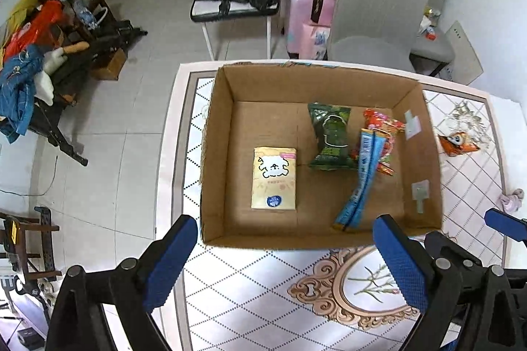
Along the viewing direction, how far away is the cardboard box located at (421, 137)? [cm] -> 32.6 cm
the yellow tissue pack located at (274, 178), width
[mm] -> 63 mm
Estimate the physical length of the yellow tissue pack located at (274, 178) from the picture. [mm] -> 91 mm
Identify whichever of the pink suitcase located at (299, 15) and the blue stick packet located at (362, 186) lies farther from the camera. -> the pink suitcase
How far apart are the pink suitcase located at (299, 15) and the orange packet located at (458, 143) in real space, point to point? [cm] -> 88.5 cm
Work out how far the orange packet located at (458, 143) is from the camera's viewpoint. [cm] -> 36.9 cm
